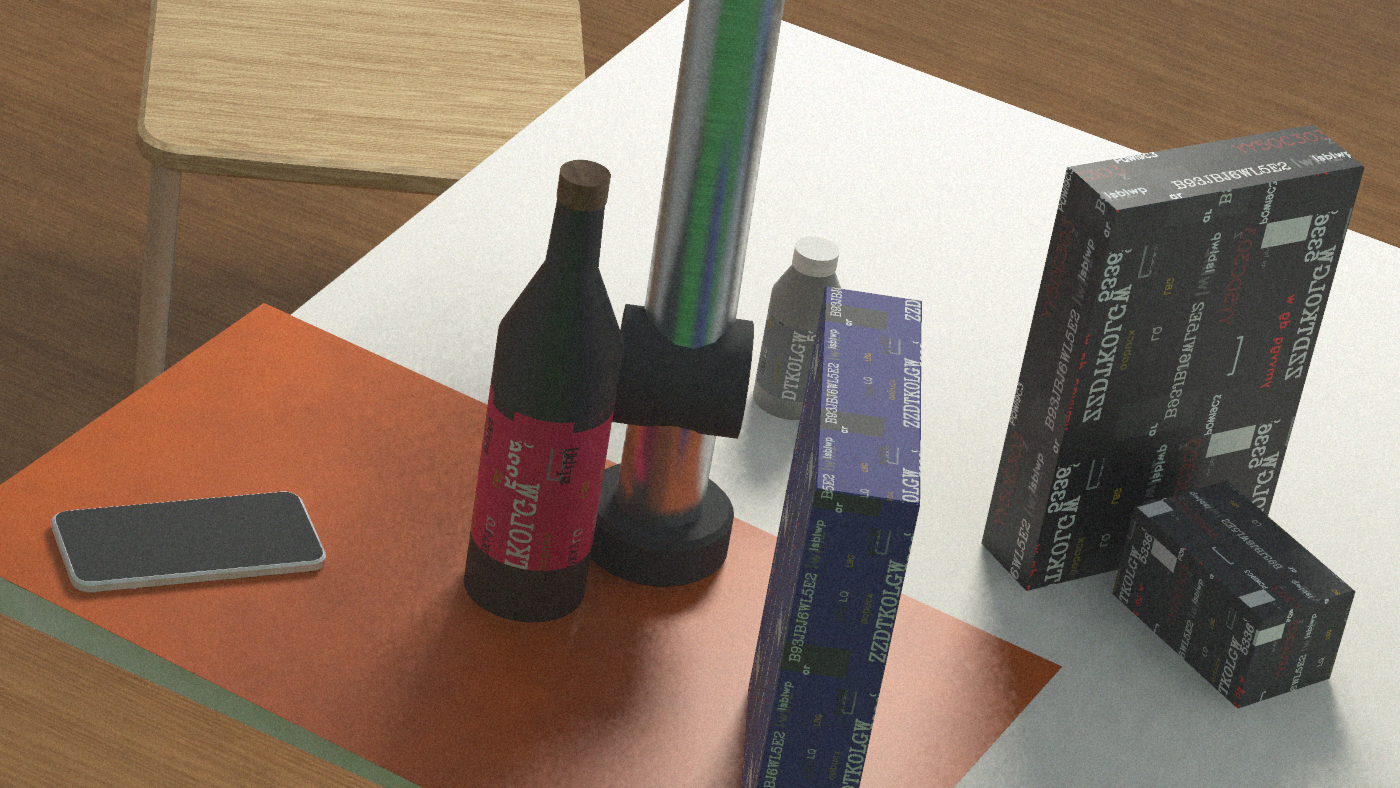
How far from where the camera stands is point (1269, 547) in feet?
8.053

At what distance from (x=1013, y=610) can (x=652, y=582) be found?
0.234m

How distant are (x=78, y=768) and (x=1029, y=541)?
1.417 meters

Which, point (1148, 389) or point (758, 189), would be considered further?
point (758, 189)

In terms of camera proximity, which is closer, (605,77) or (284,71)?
(605,77)

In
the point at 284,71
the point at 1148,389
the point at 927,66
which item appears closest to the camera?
the point at 1148,389

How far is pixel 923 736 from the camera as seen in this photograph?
2358mm

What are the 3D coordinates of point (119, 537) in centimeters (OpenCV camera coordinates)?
(-35.8, 8.8, 239.4)

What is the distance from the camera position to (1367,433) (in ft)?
8.913

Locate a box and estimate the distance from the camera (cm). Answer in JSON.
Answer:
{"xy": [1167, 340], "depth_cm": 243.1}

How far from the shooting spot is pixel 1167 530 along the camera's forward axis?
2.454 metres

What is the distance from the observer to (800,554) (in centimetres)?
208.2

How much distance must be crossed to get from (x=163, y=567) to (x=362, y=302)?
13.90 inches

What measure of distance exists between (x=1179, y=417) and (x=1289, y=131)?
194 mm

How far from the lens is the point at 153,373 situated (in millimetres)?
3843

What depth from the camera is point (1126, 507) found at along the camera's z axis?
2.503m

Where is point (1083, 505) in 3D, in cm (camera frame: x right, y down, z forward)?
(24.5, 7.1, 248.0)

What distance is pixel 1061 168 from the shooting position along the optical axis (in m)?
2.967
